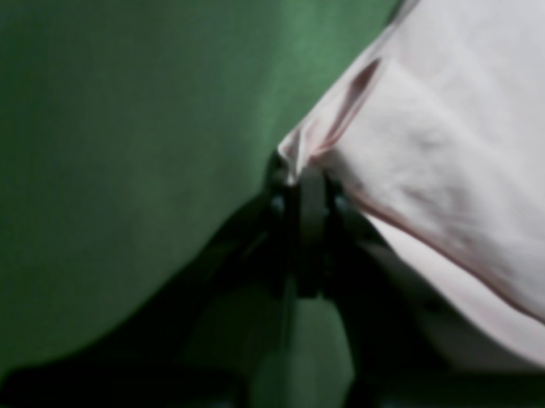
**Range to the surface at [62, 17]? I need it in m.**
The surface at [62, 17] sits about 0.121 meters away.

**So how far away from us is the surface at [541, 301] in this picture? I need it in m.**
The surface at [541, 301] sits about 0.134 meters away.

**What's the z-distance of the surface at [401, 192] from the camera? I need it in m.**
Somewhere near 0.127 meters.

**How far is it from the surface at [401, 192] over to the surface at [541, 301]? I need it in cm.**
Roughly 9.0 centimeters in a straight line.

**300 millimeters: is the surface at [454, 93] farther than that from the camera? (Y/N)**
N.

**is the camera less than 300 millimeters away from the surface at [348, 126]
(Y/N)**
Y.

